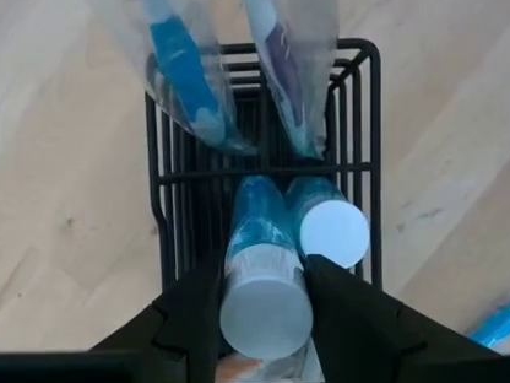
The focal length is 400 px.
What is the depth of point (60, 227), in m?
0.234
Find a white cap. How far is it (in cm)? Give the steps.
Pixel: (335, 225)
Edges: (301, 220), (368, 242)
Apparent size = sqrt((368 - 301)**2 + (242 - 220)**2) = 71 px
Real size ~ 2.1 cm
Distance from the camera = focal length * real size / apparent size = 400 * 2.1 / 71 = 11.8 cm
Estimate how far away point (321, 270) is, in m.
0.094
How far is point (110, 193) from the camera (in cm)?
23.0
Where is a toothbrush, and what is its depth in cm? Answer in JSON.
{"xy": [506, 319], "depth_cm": 21.7}
